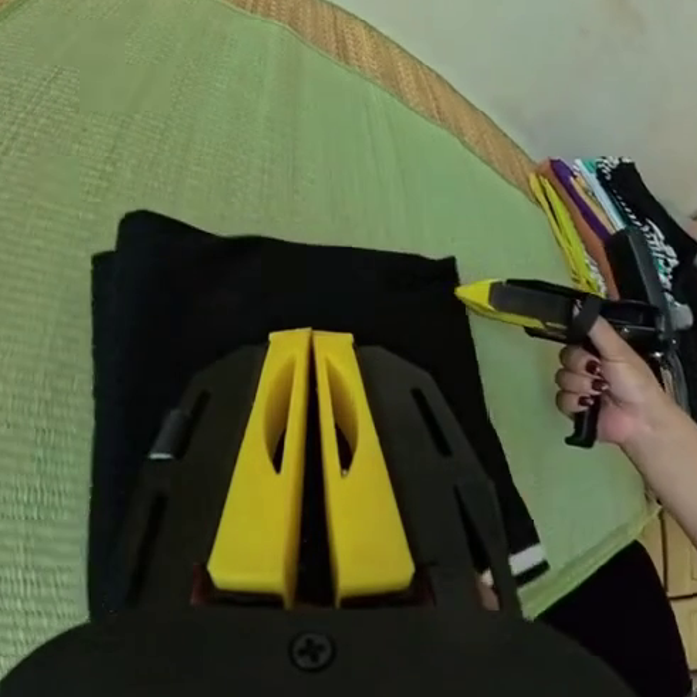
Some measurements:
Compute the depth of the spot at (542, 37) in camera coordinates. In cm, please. 78.5
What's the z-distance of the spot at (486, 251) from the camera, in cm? 62.1
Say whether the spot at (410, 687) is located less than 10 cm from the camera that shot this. Yes
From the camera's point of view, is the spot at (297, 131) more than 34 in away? No
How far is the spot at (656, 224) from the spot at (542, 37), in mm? 552
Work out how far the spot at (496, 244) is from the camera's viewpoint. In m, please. 0.662
